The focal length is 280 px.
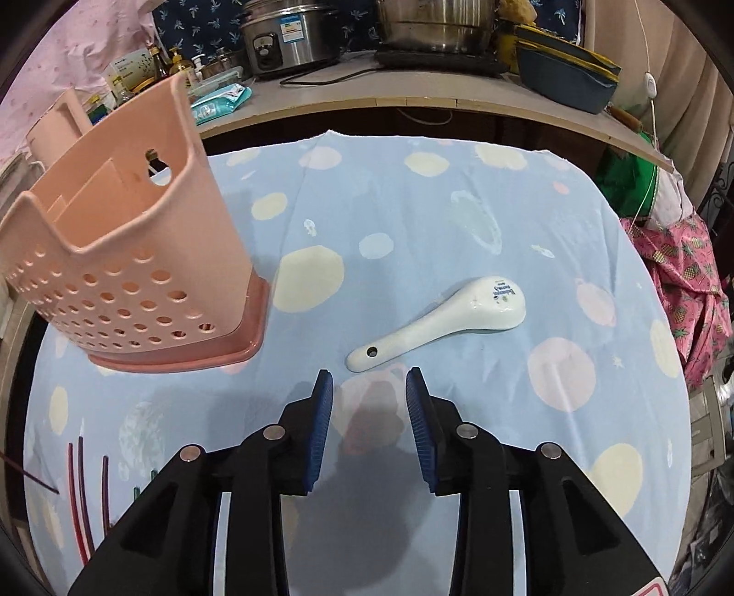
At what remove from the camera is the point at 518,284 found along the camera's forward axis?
0.545 feet

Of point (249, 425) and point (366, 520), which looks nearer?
point (366, 520)

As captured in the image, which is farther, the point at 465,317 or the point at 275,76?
the point at 275,76

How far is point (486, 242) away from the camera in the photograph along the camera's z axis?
0.613 ft

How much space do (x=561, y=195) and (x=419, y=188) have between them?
0.492ft

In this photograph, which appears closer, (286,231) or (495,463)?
(495,463)

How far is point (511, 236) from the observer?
18.9cm

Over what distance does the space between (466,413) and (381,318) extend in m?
0.070

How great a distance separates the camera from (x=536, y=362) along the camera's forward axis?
0.138m

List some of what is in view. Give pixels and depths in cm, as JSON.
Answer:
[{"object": "white ceramic spoon", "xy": [440, 316], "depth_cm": 14.6}, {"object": "cloth", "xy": [413, 220], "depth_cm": 20.2}]

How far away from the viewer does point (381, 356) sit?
14.7 cm

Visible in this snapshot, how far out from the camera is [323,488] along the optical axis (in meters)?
0.114

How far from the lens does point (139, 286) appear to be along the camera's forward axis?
0.307ft

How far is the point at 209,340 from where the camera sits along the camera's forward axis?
0.447ft

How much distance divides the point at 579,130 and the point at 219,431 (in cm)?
57.6

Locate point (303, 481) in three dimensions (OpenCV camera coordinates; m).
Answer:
(-0.017, 0.046, 0.064)

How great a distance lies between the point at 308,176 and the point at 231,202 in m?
0.079

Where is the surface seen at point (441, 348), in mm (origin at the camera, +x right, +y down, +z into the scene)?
(39, 22, 148)
